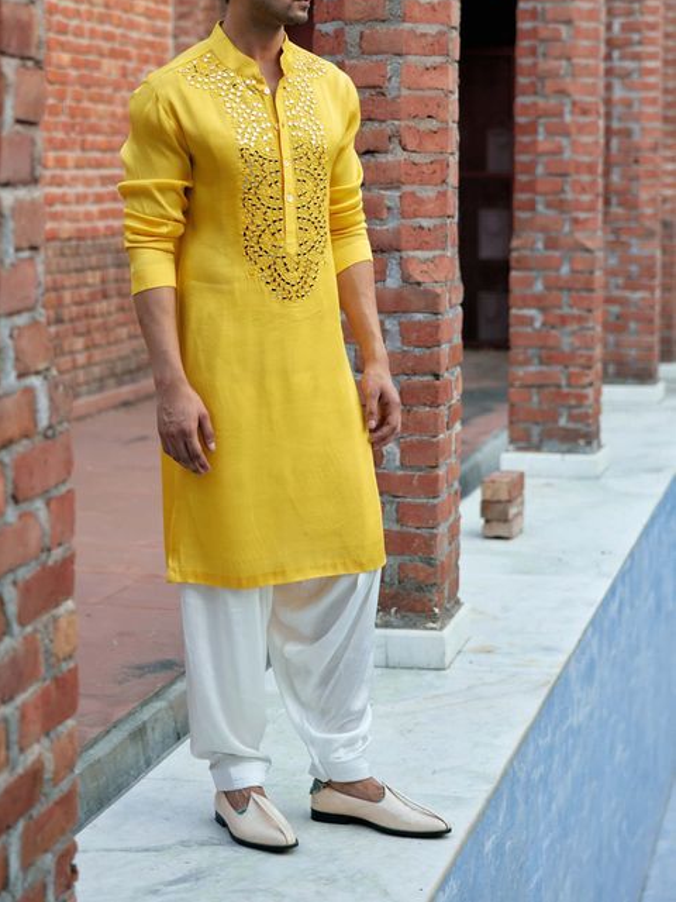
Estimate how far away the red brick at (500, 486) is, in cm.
637.3
